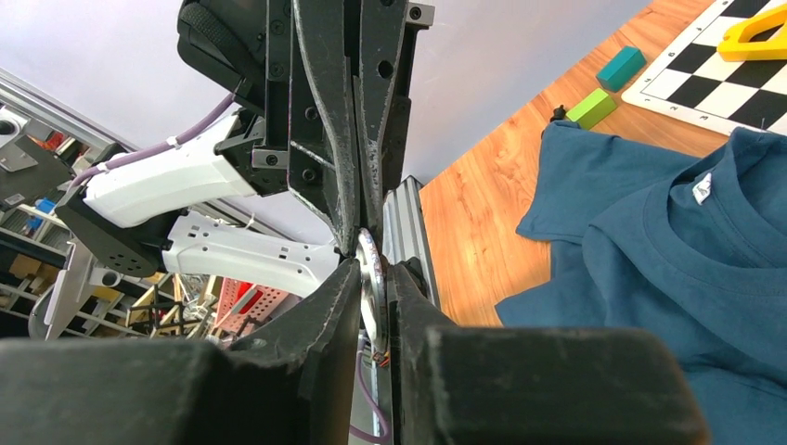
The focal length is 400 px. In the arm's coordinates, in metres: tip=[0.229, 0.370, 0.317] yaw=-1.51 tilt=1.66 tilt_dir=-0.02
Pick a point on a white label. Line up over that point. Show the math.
White label: pixel (701, 189)
Going straight down, the gripper lands at: (373, 268)
Error right in the picture ≈ 0.124 m
Error up in the picture ≈ 0.140 m
Picture right, in the arm's axes = (cos(yaw), sin(yaw)) = (cos(-1.51), sin(-1.51)) = (0.061, -0.998)
Picture up, in the arm's axes = (-sin(yaw), cos(yaw)) = (0.998, 0.061)
Move = error right × picture right + error up × picture up = 0.124 × (0.061, -0.998) + 0.140 × (0.998, 0.061) = (0.147, -0.115) m
Goal = tip + move = (0.229, 0.370) + (0.147, -0.115) = (0.376, 0.255) m
Length of the move = √(0.147² + (-0.115)²) = 0.187 m
Lined up before moving (within 0.02 m)? 0.187 ≥ 0.02, so no
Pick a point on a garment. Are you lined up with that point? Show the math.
Garment: pixel (670, 250)
Going straight down, the gripper lands at: (373, 268)
Error right in the picture ≈ 0.083 m
Error up in the picture ≈ 0.112 m
Picture right, in the arm's axes = (cos(yaw), sin(yaw)) = (cos(-1.51), sin(-1.51)) = (0.061, -0.998)
Picture up, in the arm's axes = (-sin(yaw), cos(yaw)) = (0.998, 0.061)
Move = error right × picture right + error up × picture up = 0.083 × (0.061, -0.998) + 0.112 × (0.998, 0.061) = (0.117, -0.076) m
Goal = tip + move = (0.229, 0.370) + (0.117, -0.076) = (0.346, 0.294) m
Length of the move = √(0.117² + (-0.076)²) = 0.140 m
Lined up (within 0.02 m)? 0.140 ≥ 0.02, so no
